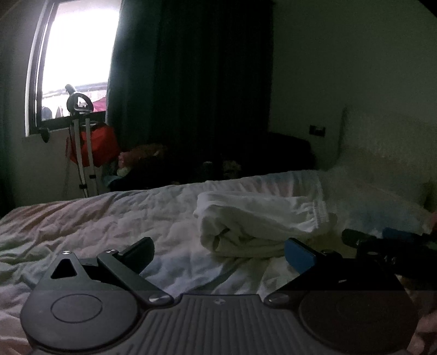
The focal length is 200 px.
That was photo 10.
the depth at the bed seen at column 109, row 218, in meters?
0.528 metres

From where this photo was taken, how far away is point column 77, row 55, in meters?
1.178 metres

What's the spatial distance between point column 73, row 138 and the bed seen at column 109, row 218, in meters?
0.811 metres

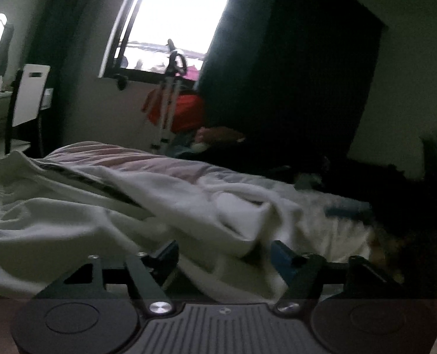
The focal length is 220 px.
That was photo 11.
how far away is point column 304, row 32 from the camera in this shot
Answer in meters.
1.387 metres

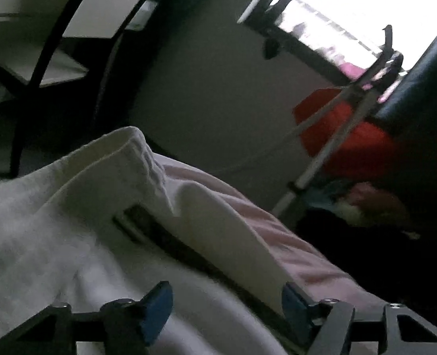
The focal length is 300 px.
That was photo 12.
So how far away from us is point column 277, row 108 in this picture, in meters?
1.373 metres

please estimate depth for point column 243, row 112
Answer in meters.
1.434 metres

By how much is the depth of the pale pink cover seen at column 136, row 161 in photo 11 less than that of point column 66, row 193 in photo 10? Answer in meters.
0.774 metres

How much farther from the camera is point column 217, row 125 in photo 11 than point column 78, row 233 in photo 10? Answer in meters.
1.161 metres

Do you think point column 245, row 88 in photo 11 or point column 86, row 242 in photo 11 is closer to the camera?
point column 86, row 242 in photo 11

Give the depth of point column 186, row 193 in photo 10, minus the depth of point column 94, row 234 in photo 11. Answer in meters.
0.492 metres

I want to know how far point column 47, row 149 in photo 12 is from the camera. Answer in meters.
1.224 metres

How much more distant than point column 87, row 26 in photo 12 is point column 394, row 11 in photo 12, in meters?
0.351 metres

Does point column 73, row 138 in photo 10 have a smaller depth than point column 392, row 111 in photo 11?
yes

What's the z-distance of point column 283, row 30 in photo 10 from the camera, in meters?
1.455 metres

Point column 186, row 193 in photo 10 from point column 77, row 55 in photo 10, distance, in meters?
1.778 metres

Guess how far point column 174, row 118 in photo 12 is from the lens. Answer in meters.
1.570 metres

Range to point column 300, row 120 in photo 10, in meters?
1.590 metres

